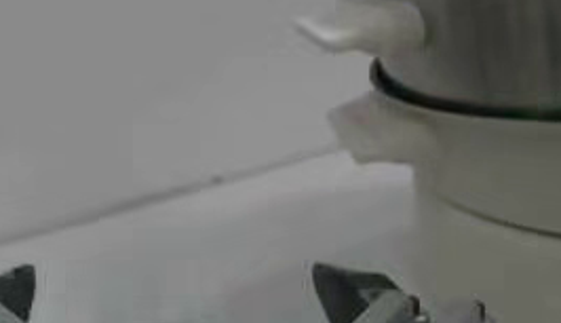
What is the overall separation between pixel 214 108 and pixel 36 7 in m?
0.202

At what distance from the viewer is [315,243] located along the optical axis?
1.854 ft

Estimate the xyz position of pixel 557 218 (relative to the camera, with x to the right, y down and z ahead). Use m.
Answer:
(0.114, 0.023, 0.323)

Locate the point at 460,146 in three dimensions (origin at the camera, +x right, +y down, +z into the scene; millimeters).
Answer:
(80, -8, 341)

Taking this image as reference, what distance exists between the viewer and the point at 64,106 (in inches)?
26.11

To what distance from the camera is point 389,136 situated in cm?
36.4

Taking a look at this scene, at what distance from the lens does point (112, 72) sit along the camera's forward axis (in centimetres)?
66.4

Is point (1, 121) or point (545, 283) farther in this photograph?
point (1, 121)

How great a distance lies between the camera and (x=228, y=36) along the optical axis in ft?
2.228

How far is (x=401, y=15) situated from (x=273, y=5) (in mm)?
362

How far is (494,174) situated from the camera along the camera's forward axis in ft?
1.098

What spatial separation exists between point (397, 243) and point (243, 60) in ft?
0.818

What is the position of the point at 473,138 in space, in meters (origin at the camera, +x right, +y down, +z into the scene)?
(0.083, -0.011, 0.332)

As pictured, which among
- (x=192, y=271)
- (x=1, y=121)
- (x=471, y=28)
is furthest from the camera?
(x=1, y=121)

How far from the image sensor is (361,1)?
365 millimetres

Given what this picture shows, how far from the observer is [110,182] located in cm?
69.8

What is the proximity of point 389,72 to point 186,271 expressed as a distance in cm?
25.6

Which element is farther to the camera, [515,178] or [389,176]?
[389,176]

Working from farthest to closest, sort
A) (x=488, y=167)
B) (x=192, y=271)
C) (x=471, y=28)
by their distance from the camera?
(x=192, y=271) → (x=488, y=167) → (x=471, y=28)

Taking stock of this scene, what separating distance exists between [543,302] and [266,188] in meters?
0.364

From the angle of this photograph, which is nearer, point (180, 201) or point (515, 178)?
point (515, 178)

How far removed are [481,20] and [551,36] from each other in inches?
1.12

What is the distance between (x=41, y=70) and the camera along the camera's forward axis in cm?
64.8
